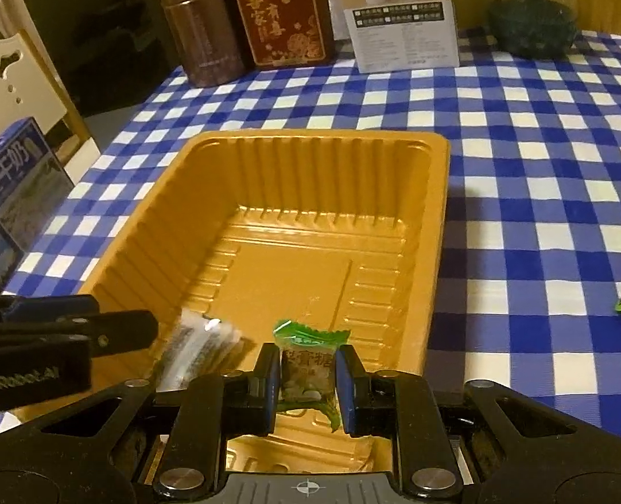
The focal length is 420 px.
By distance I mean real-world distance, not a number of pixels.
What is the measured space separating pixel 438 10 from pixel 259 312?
0.41m

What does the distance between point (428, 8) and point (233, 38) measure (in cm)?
28.1

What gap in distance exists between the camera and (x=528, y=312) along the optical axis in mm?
250

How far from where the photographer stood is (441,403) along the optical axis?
0.277 ft

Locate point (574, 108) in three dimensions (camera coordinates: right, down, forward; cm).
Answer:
(29.0, -15.8, 38.9)

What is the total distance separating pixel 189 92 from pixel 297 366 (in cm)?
57.7

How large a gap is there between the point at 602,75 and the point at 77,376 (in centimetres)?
60.9

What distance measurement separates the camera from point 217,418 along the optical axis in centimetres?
7.4

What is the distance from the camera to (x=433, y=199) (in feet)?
0.84

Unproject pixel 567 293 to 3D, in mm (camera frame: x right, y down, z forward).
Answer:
(173, 28, 251)

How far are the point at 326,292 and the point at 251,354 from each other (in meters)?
0.07

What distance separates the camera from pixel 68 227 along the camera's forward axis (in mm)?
427

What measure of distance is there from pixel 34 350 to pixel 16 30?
2.28 meters

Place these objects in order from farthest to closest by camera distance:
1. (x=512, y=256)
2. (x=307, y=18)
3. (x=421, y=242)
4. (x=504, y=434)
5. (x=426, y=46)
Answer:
(x=307, y=18) > (x=426, y=46) > (x=512, y=256) > (x=421, y=242) > (x=504, y=434)

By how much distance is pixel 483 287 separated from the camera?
0.27 m

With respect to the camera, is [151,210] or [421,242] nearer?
[421,242]

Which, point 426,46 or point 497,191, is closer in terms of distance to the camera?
point 497,191

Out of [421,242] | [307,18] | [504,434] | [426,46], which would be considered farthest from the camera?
[307,18]

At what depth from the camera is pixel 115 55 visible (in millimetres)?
783

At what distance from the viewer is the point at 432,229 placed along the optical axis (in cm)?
23.8

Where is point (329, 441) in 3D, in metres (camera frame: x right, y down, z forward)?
(0.011, 0.107, 0.227)

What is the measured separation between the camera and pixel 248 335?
0.953 feet

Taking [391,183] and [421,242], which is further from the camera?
[391,183]
